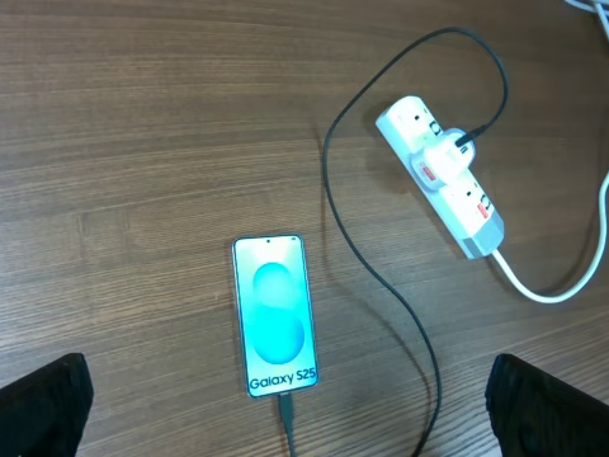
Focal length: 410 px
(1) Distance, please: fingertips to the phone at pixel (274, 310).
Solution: ~297 millimeters
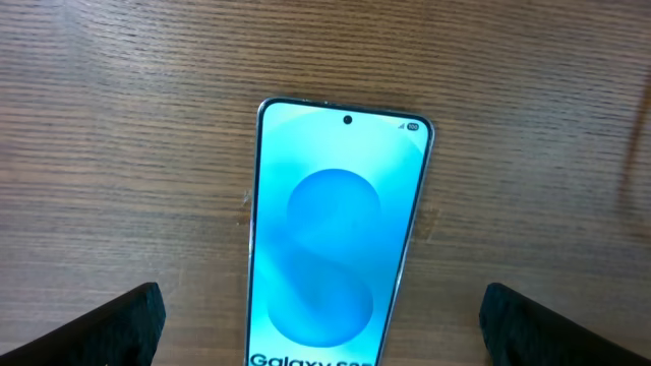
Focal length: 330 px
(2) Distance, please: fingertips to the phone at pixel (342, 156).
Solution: ~61 millimeters
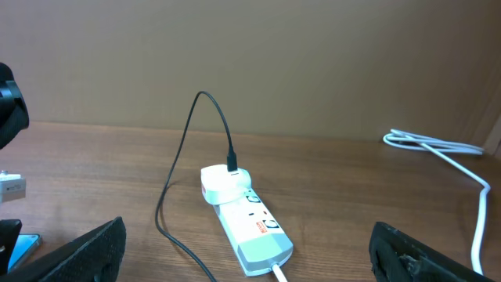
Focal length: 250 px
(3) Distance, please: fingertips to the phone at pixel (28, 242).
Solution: ~345 millimeters
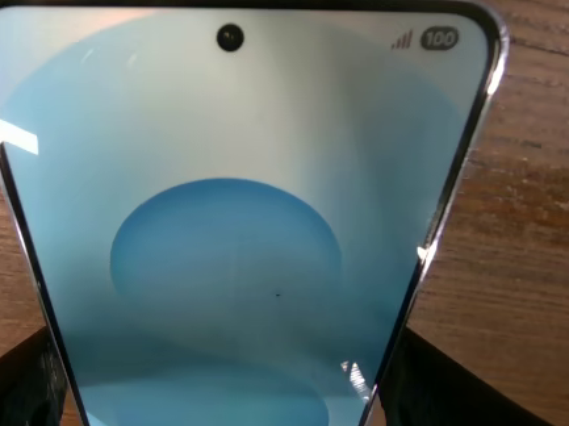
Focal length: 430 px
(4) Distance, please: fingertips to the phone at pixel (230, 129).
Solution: ~53 millimeters
